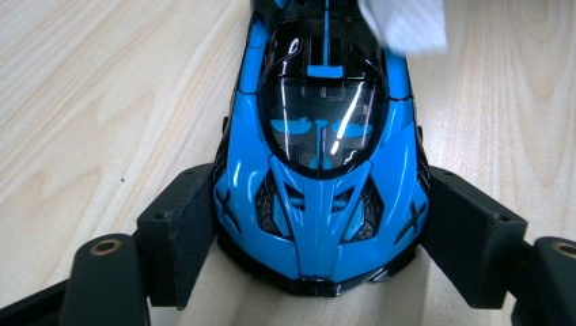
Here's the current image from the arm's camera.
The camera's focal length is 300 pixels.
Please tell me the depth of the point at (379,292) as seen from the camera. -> 9.7 centimetres
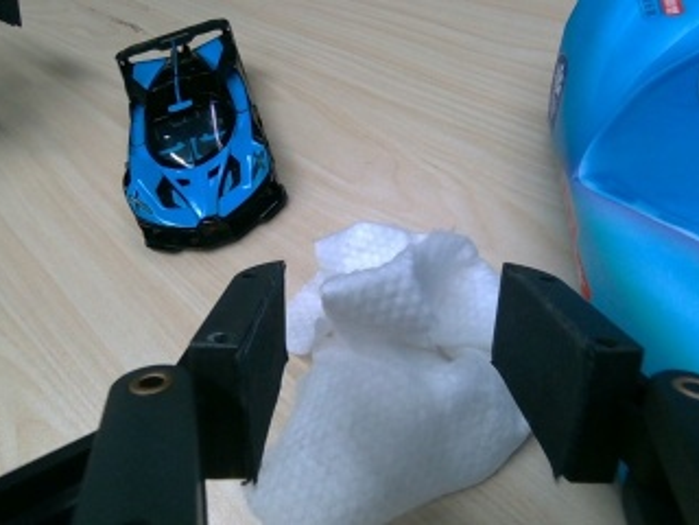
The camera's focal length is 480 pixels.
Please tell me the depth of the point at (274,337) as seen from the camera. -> 8.9 centimetres
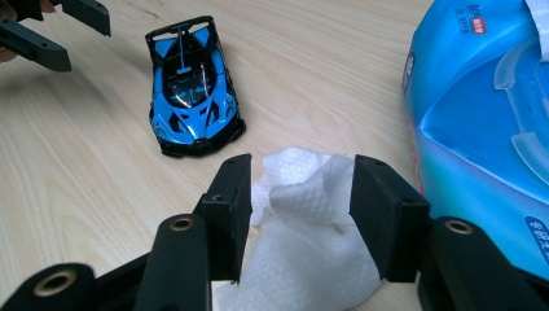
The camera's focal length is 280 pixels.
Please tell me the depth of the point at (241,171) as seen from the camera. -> 9.0 centimetres
